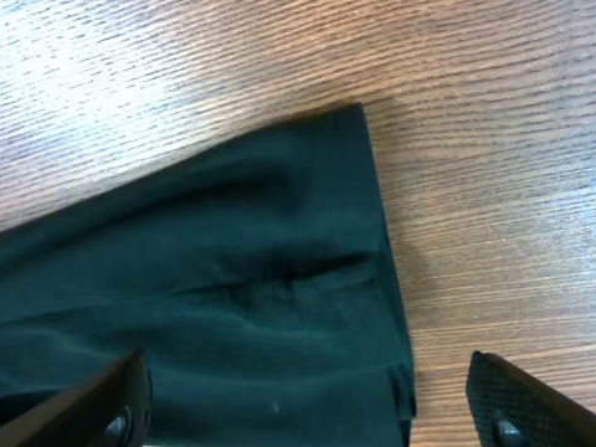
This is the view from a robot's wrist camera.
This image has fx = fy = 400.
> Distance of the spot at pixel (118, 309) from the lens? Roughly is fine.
22 centimeters
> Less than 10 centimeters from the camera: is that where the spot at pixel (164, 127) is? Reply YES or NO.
NO
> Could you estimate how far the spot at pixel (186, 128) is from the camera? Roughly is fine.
17 centimeters
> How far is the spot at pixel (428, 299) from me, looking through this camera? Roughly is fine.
20 centimeters
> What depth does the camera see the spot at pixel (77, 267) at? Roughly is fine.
21 centimeters
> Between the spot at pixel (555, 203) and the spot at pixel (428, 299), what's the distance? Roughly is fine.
7 centimeters
